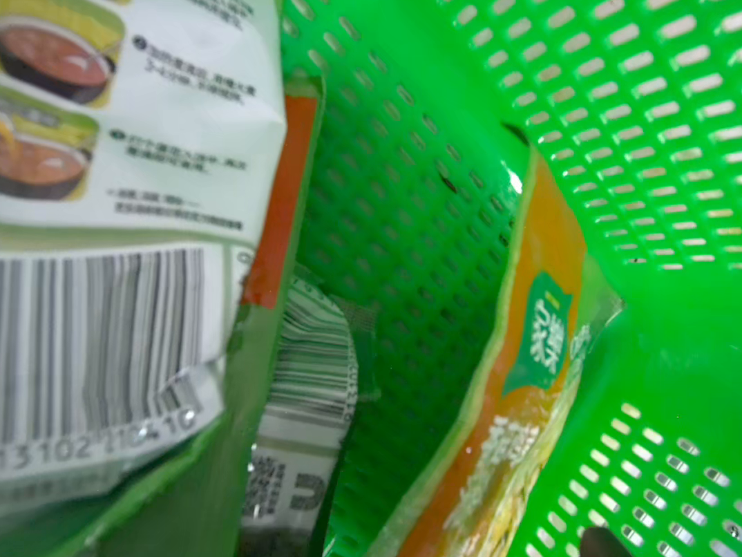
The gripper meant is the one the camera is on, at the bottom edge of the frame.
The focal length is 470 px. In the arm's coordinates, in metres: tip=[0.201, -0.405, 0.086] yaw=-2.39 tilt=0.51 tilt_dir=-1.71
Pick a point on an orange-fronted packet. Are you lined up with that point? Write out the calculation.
Orange-fronted packet: at (506, 435)
Spot straight below the gripper: (435, 555)
Error right in the image ≈ 0.012 m
Error up in the image ≈ 0.024 m
Image right, in the arm's axes = (cos(yaw), sin(yaw)) = (cos(-2.39), sin(-2.39)) = (-0.731, -0.683)
Image up, in the arm's axes = (-sin(yaw), cos(yaw)) = (0.683, -0.731)
Move = error right × image right + error up × image up = 0.012 × (-0.731, -0.683) + 0.024 × (0.683, -0.731) = (0.008, -0.026) m
New position = tip + move = (0.201, -0.405) + (0.008, -0.026) = (0.209, -0.431) m
Distance to move = √(0.008² + (-0.026)²) = 0.027 m
Lined up (within 0.02 m)? 0.027 ≥ 0.02, so no
